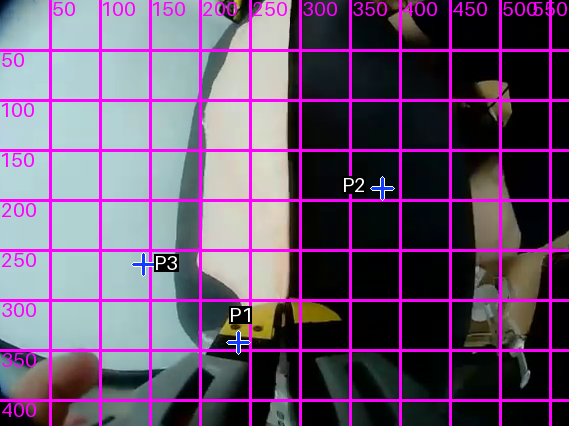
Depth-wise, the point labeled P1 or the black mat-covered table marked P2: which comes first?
The point labeled P1
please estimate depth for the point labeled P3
~0.530 metres
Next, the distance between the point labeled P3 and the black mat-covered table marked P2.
~0.658 metres
